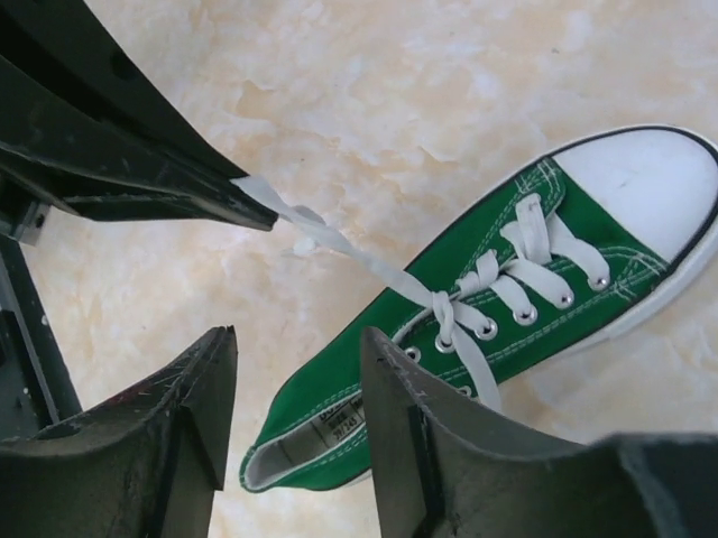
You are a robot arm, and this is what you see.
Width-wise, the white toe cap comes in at 6 cm.
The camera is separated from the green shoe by 20 cm.
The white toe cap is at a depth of 21 cm.
